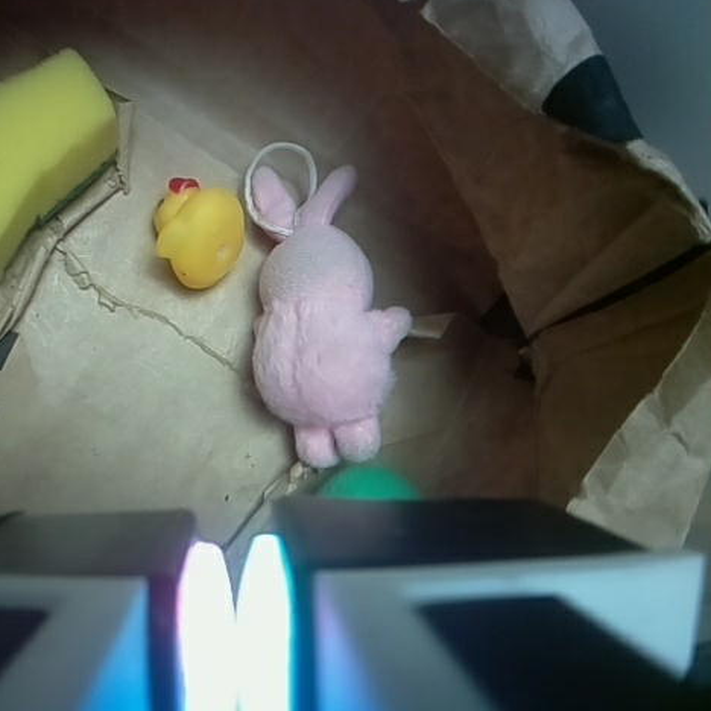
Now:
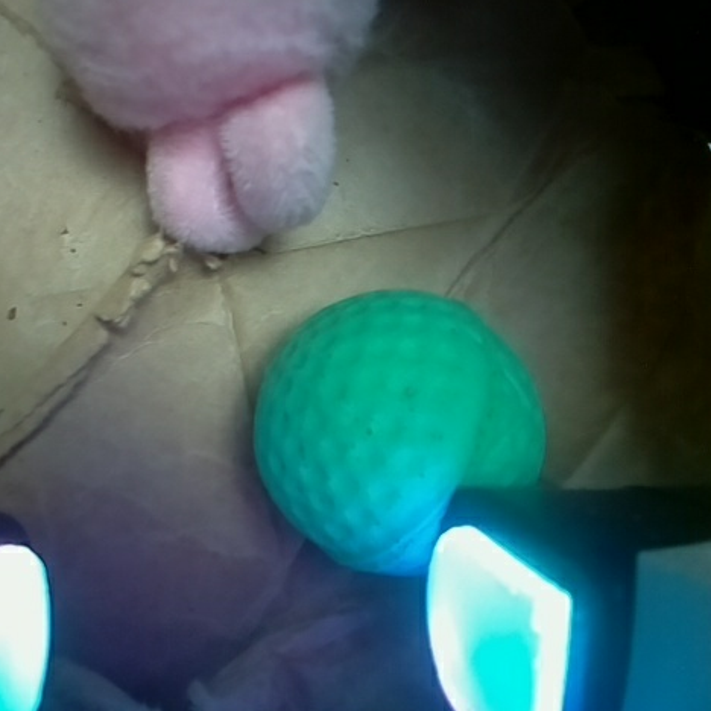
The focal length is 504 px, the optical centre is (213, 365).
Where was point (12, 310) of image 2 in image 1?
[227, 496]
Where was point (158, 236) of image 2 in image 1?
[299, 463]
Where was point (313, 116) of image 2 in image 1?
[374, 431]
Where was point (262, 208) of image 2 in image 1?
[351, 459]
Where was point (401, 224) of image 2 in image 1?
[406, 436]
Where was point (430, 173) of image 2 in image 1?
[419, 410]
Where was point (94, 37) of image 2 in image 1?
[289, 406]
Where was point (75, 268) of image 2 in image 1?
[254, 473]
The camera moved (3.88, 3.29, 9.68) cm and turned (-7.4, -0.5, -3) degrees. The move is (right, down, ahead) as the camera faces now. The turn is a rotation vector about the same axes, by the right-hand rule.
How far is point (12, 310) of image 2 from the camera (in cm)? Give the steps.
In image 1: (227, 496)
Lens distortion: small
Corrected for the turn = (227, 496) rotated by (7.4, 0.5, 3) degrees = (226, 429)
Shift in x = 226 - 12 = 214 px
Pixels from centre = 226 - 213 = 13 px
Depth = (focal length × move right - pixels from centre × move ahead) / shift = (504 × 3.88 - 13 × 9.68) / 214 = (1955.52 - 125.84) / 214 = 1829.68 / 214 = 8.5 cm
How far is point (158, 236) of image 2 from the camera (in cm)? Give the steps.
In image 1: (299, 463)
Lens distortion: small
Corrected for the turn = (299, 463) rotated by (7.4, 0.5, 3) degrees = (299, 401)
Shift in y = 401 - 236 = 165 px
Pixels from centre = 401 - 365 = 36 px
Depth = (focal length × move down - pixels from centre × move ahead) / shift = (504 × 3.29 - 36 × 9.68) / 165 = (1658.16 - 348.48) / 165 = 1309.68 / 165 = 7.9 cm
